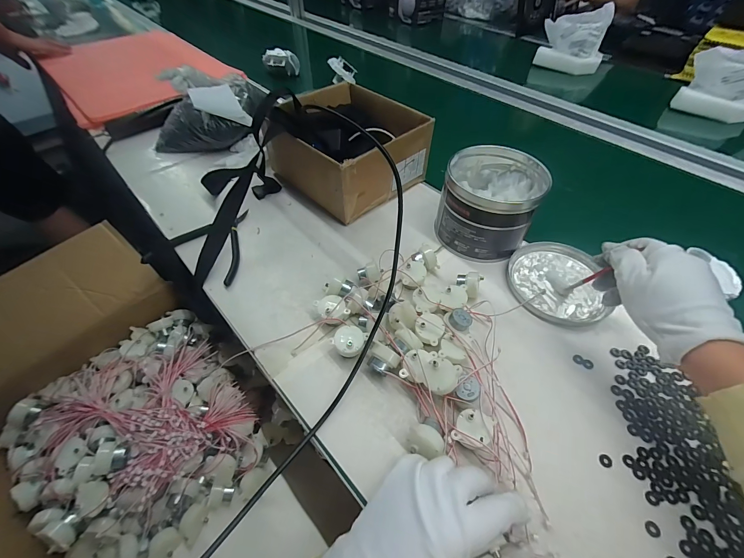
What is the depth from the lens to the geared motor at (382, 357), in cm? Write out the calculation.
Edges: (368, 352), (398, 366)
Physical size parallel to the image plane ≈ 3.5 cm
Size in the image = √((398 - 368)² + (366 - 352)²) = 33 px
Focal length ≈ 320 px
Distance = focal length × physical size / size in the image = 320 × 3.5 / 33 = 33.9 cm
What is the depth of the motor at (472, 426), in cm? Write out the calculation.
Edges: (451, 432), (493, 432)
Physical size parallel to the image plane ≈ 3.8 cm
Size in the image = 493 - 451 = 42 px
Distance = focal length × physical size / size in the image = 320 × 3.8 / 42 = 29.0 cm
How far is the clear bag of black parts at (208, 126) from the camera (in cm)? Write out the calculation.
Edges: (155, 149), (261, 92)
Physical size parallel to the image plane ≈ 23.2 cm
Size in the image = √((261 - 155)² + (149 - 92)²) = 120 px
Distance = focal length × physical size / size in the image = 320 × 23.2 / 120 = 61.9 cm
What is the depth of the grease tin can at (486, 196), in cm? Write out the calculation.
Edges: (441, 189), (550, 189)
Physical size parallel to the image plane ≈ 15.3 cm
Size in the image = 550 - 441 = 109 px
Distance = focal length × physical size / size in the image = 320 × 15.3 / 109 = 44.9 cm
